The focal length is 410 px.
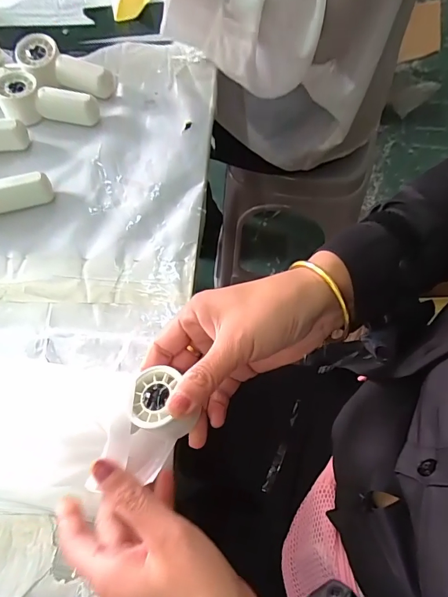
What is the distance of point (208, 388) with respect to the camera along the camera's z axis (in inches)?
10.30

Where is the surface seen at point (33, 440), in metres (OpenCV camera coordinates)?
(-0.163, 0.123, 0.325)

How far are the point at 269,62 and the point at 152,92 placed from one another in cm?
13.7

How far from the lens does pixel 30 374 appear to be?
35.2 cm

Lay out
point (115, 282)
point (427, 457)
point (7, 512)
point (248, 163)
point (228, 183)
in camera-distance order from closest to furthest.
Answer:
point (427, 457) → point (7, 512) → point (115, 282) → point (248, 163) → point (228, 183)

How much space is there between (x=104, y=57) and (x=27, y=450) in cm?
48.7

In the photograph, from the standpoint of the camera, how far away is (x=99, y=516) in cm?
26.1

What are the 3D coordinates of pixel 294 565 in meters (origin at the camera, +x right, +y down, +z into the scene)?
(0.064, 0.241, 0.332)

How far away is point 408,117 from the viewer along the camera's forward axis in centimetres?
147.2

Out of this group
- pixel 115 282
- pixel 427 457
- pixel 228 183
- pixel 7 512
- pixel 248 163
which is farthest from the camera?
pixel 228 183

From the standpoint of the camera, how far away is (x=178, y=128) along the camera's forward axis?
488 millimetres

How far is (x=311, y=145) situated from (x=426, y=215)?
0.39m

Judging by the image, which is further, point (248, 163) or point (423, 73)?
point (423, 73)

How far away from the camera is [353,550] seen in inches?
11.15

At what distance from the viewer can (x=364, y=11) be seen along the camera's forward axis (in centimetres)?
53.7

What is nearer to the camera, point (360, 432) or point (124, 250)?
point (360, 432)

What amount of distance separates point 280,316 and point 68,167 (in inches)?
12.87

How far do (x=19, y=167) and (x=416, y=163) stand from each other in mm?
1265

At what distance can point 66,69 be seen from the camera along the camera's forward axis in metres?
0.50

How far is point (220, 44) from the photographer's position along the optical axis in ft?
1.57

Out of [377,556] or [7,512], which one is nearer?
[377,556]

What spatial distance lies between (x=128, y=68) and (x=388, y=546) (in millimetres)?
570

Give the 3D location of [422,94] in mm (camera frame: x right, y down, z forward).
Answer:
(633, -631, 1471)
